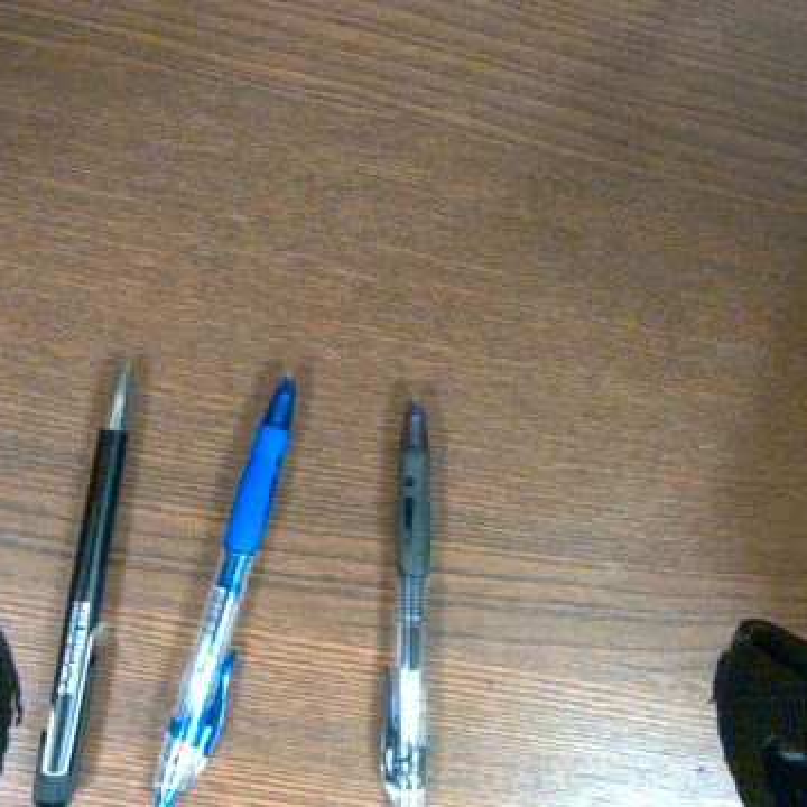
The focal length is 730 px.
Question: Would the horizontal pixel coordinate of the centre be larger than that of the black pen seen at 59,752?
Answer: Yes.

Question: Tap the grey pen seen at 404,729 on its side nearest the black pen seen at 59,752. Does it scoot right or left as the camera sees it?
Answer: Right.

Question: After turning this image a quarter turn counterclockwise, is the blue pen seen at 200,713 above or below the grey pen seen at 404,729?
Answer: Below.

